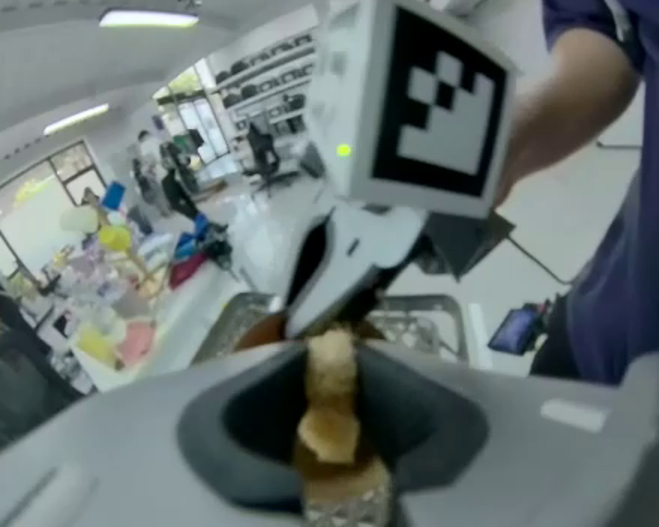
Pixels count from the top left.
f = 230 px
the sponge near (329, 406) observed depth	0.075 metres
the spot at (493, 69) observed depth	0.062 metres
the spot at (353, 388) observed depth	0.078 metres
the spot at (206, 179) observed depth	3.602 metres
the spot at (445, 66) observed depth	0.059 metres
the spot at (373, 68) observed depth	0.056 metres
